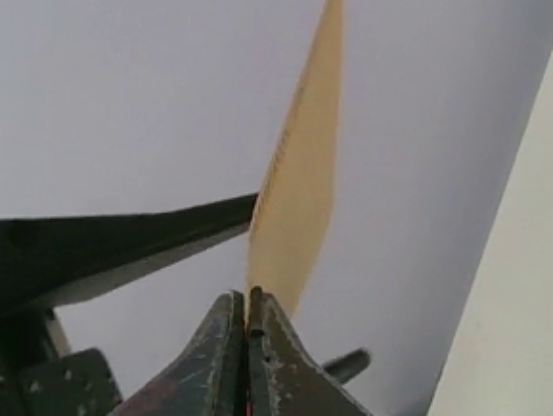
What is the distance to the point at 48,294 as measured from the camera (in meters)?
0.185

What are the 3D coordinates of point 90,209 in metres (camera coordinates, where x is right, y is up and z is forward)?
(-0.177, -0.002, 0.714)

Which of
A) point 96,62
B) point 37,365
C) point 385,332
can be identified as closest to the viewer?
point 37,365

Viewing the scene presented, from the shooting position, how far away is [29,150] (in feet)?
2.268

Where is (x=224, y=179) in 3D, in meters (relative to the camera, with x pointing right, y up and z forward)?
(-0.051, 0.028, 0.735)

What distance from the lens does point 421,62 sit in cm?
75.1

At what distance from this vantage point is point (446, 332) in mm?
826

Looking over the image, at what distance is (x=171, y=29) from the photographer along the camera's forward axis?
0.694 m

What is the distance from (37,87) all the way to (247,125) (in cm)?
19.9

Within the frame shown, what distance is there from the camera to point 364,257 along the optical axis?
2.581 ft

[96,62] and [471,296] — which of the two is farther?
[471,296]

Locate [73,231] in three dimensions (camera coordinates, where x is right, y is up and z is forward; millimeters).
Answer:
(-52, -6, 191)

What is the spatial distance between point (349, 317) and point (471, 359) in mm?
141

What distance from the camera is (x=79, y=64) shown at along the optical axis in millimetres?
684

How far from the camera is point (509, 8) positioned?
0.757 m

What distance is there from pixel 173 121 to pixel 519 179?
1.086 feet

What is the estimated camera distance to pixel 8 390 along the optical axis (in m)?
0.187

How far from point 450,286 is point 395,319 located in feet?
0.229

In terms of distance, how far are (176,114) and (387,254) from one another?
10.37 inches

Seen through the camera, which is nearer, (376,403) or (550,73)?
(550,73)

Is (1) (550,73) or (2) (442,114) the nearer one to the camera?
(1) (550,73)

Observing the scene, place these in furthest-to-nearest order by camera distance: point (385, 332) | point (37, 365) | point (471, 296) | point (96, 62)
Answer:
point (385, 332), point (471, 296), point (96, 62), point (37, 365)

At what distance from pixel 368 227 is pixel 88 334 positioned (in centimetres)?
30.3
